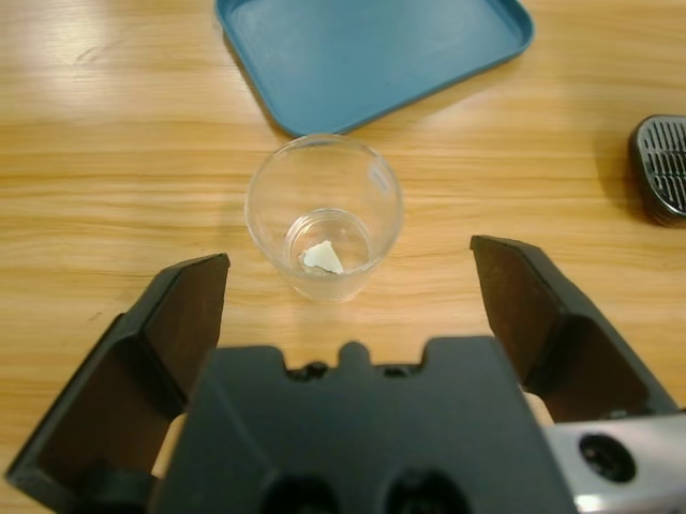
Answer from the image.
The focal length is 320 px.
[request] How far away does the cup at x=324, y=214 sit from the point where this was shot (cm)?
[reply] 23.1
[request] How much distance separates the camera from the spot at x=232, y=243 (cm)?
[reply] 22.5
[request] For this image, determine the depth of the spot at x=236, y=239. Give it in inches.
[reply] 8.9
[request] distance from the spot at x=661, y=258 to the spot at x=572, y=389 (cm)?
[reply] 24.7
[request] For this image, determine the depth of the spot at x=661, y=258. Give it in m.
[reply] 0.235
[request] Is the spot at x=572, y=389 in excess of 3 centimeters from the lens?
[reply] yes
